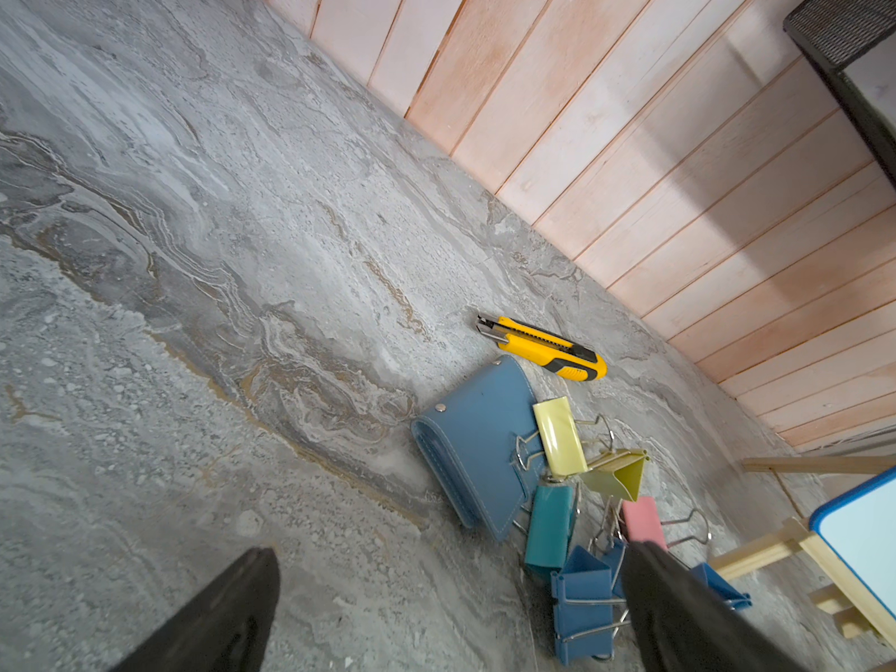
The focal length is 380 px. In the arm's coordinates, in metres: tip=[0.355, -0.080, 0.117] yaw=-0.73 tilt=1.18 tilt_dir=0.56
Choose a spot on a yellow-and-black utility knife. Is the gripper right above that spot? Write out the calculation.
Yellow-and-black utility knife: at (545, 349)
Going straight down, the gripper lands at: (318, 590)
Gap right in the image ≈ 0.152 m
Gap up in the image ≈ 0.167 m
Image right, in the arm's axes = (cos(yaw), sin(yaw)) = (cos(-0.73), sin(-0.73)) = (0.745, -0.667)
Image up, in the arm's axes = (-sin(yaw), cos(yaw)) = (0.667, 0.745)
Move = gap right * image right + gap up * image up = 0.152 * (0.745, -0.667) + 0.167 * (0.667, 0.745) = (0.225, 0.023) m
New position = tip + move = (0.355, -0.080) + (0.225, 0.023) = (0.580, -0.057) m
Distance to move = sqrt(0.225^2 + 0.023^2) = 0.226 m
Lined up (within 0.02 m)? 0.226 >= 0.02, so no
